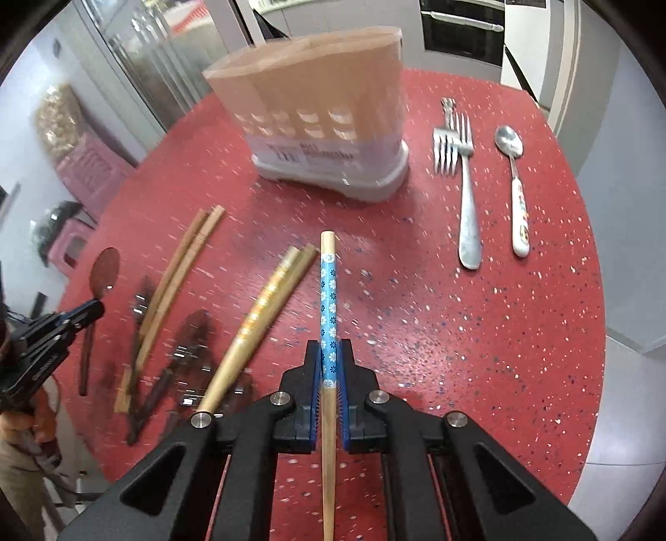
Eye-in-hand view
Measured from the camera, the point at (x=287, y=448) is 2.5 in away.
In camera coordinates, the point at (x=216, y=91) has a depth of 5.7 in.
The point at (x=309, y=193) lies at roughly 8.5 in from the camera.
The camera sees the point at (x=149, y=258) at a depth of 9.3 in.
From the point at (x=149, y=258) to the point at (x=216, y=91) it is 7.5 in.
